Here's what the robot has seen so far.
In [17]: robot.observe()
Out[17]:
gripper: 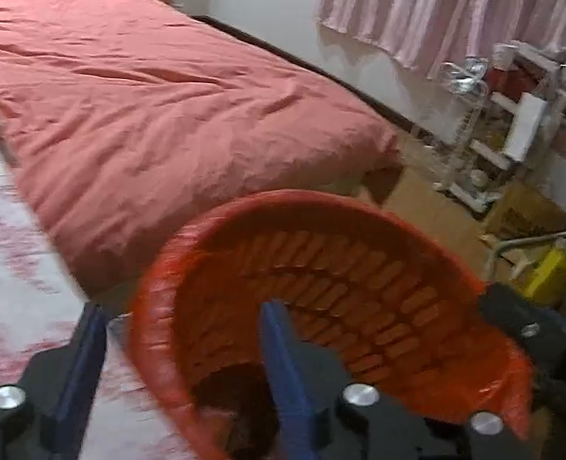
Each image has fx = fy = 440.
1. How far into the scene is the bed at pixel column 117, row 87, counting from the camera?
I'd say 38 inches.
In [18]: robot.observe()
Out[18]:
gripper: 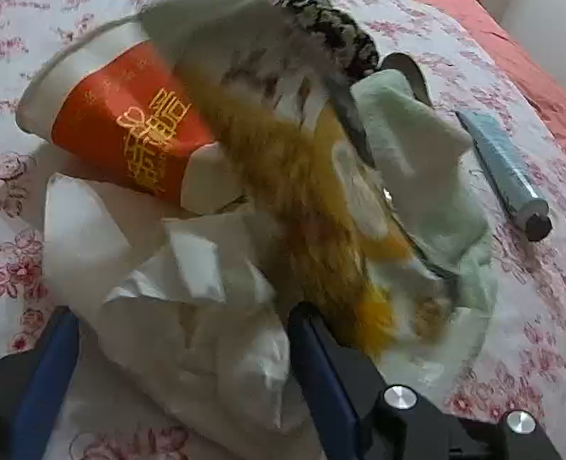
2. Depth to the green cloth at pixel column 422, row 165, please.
6 inches or so.
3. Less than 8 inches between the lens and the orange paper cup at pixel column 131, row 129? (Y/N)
Y
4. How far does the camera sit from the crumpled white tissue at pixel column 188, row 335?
Maybe 4 inches.
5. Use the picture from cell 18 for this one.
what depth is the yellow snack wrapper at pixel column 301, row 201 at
That's 4 inches.
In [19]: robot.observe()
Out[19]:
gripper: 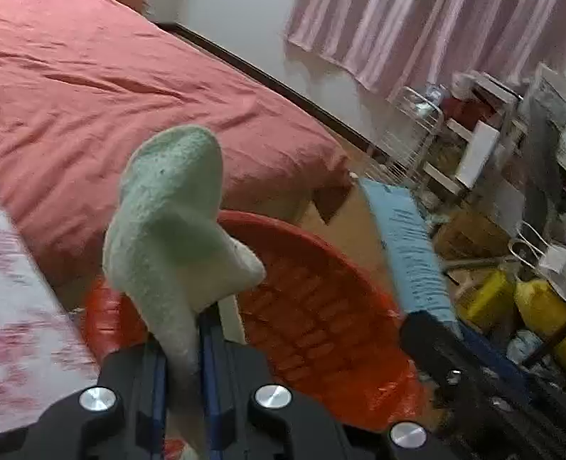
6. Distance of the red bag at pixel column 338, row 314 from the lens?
About 18 inches.
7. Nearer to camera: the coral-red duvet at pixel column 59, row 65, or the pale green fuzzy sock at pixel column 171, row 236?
The pale green fuzzy sock is closer to the camera.
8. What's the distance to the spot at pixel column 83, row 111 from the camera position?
It's about 36 inches away.
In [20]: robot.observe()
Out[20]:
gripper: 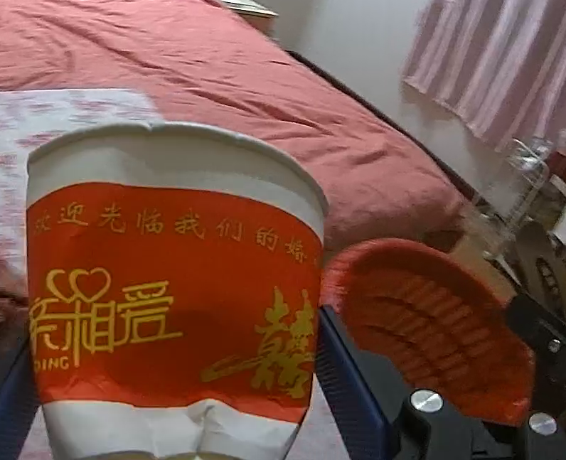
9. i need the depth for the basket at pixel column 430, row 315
It's about 20 inches away.
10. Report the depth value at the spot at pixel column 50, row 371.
Looks like 3 inches.
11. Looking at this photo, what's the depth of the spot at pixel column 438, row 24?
Approximately 93 inches.
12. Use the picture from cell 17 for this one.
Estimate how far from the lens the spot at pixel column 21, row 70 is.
It's roughly 36 inches from the lens.
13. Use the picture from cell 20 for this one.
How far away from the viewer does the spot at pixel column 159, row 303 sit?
3 inches, roughly.
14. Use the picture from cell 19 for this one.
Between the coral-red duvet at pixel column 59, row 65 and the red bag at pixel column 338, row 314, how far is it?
Close to 43 inches.
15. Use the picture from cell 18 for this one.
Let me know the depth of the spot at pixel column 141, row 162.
Roughly 5 inches.
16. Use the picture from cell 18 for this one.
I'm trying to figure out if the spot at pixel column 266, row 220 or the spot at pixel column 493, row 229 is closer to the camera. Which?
The spot at pixel column 266, row 220 is closer.
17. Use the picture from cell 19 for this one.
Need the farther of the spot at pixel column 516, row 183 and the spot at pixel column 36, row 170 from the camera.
It's the spot at pixel column 516, row 183.
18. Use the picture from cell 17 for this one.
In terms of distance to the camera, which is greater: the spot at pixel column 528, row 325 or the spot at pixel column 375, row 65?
It would be the spot at pixel column 375, row 65.
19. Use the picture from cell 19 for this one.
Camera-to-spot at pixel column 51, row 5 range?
I'd estimate 56 inches.
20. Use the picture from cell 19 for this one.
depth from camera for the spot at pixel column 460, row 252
Maybe 75 inches.
